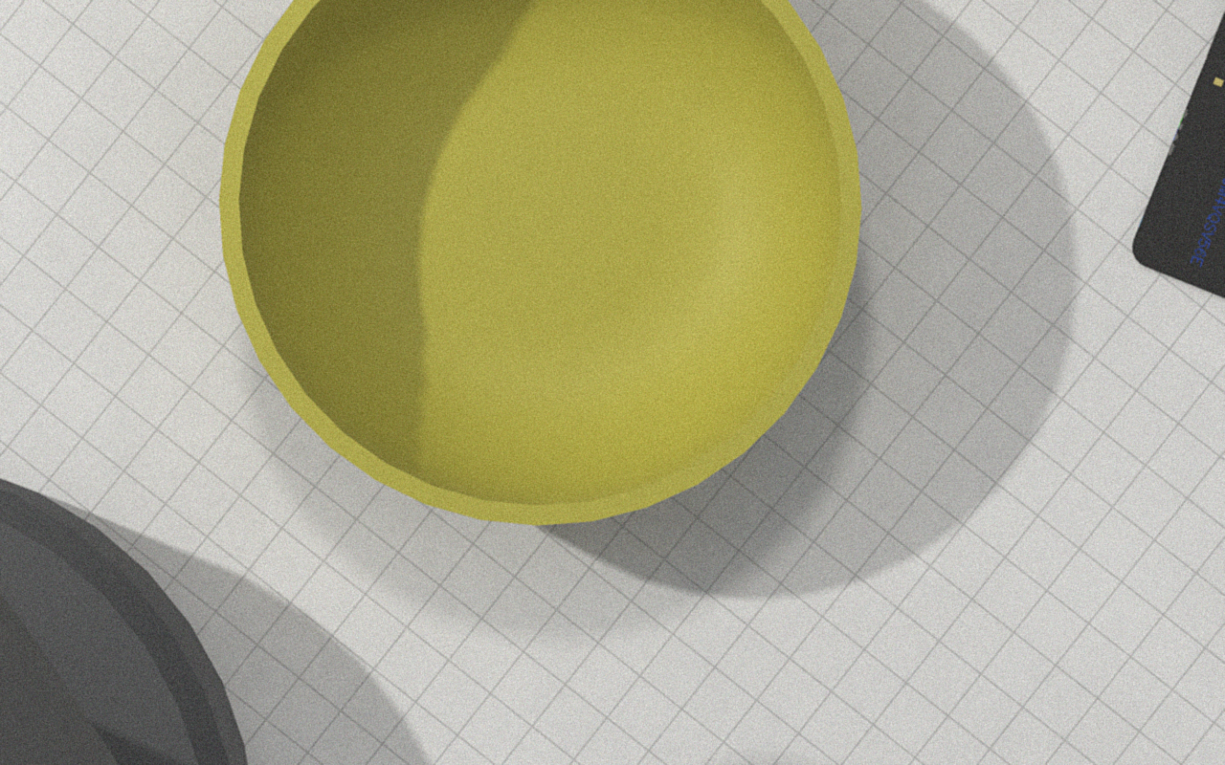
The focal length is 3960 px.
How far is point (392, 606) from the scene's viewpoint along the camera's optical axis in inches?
24.53

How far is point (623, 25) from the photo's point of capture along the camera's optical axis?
2.029 ft

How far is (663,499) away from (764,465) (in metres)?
0.033

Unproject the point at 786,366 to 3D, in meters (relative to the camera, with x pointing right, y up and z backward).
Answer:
(0.026, 0.002, -0.601)

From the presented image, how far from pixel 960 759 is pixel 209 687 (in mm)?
119

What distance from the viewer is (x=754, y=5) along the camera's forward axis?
601mm

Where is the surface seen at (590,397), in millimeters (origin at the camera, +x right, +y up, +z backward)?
(-3, -2, -618)

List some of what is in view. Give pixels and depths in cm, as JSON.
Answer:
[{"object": "bowl", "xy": [540, 239], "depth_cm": 62.0}]

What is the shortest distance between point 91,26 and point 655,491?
11.8cm

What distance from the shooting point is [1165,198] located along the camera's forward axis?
62.4cm

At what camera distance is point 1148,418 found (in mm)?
624

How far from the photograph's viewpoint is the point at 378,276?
61.9 centimetres

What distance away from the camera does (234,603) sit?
623 mm

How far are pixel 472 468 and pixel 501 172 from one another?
1.89 inches

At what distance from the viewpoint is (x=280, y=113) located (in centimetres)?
60.7
